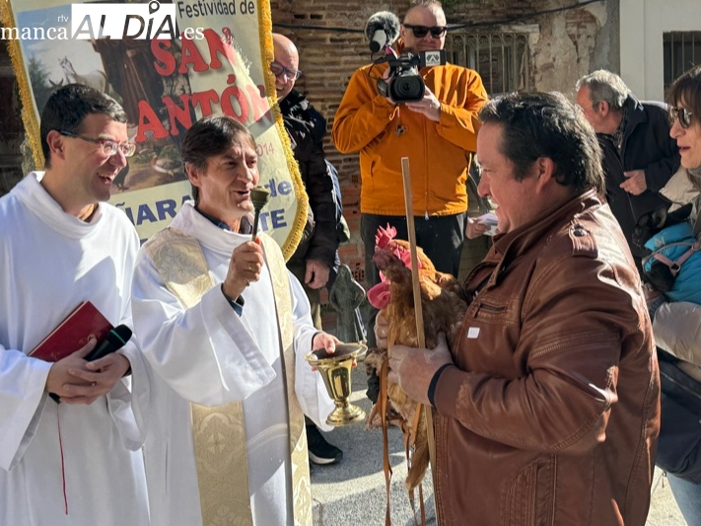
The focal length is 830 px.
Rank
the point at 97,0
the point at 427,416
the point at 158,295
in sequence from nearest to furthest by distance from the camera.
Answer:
1. the point at 427,416
2. the point at 158,295
3. the point at 97,0

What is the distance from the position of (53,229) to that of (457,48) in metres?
7.12

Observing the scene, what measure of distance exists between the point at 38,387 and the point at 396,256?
4.10 ft

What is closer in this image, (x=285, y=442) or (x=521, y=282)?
(x=521, y=282)

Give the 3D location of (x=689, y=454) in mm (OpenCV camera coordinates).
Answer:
(1058, 597, 2594)

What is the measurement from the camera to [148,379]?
2878mm

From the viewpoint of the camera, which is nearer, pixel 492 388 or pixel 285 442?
pixel 492 388

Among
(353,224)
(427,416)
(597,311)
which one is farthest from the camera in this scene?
(353,224)

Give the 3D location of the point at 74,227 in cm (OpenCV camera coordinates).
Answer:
(-98, -13, 297)

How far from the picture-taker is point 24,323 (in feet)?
9.37

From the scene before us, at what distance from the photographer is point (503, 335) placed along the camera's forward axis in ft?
6.64

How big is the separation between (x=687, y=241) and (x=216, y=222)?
1.59 meters

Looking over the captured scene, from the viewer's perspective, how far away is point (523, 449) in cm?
200

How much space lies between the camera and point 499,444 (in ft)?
6.68

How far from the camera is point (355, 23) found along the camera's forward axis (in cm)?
855

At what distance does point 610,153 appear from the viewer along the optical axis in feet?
18.7

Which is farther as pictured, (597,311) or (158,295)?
(158,295)

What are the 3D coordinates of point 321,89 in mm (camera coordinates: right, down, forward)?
(-288, -1746, 8376)

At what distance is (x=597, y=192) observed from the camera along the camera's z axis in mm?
2177

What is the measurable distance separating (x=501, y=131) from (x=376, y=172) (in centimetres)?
318

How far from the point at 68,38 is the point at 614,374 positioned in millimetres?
3481

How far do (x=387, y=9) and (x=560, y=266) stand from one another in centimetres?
727

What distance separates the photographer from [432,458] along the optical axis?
2273mm
